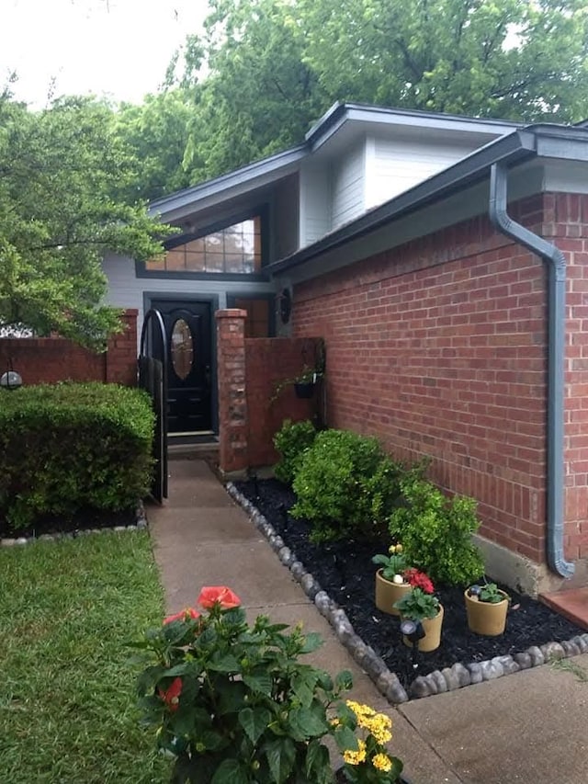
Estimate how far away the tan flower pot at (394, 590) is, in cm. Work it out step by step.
Endpoints: (376, 573), (410, 589)
Physical size ≈ 23.6 cm
Size in the image = sqrt((410 - 376)^2 + (589 - 573)^2) = 38 px
Focal length ≈ 600 px
Depth = focal length * physical size / size in the image = 600 * 23.6 / 38 = 372.6 cm
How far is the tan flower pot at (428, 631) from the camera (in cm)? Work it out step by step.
Endpoints: (405, 644), (443, 607)
Physical size ≈ 28.8 cm
Size in the image = sqrt((443 - 405)^2 + (644 - 607)^2) = 53 px
Depth = focal length * physical size / size in the image = 600 * 28.8 / 53 = 326.0 cm
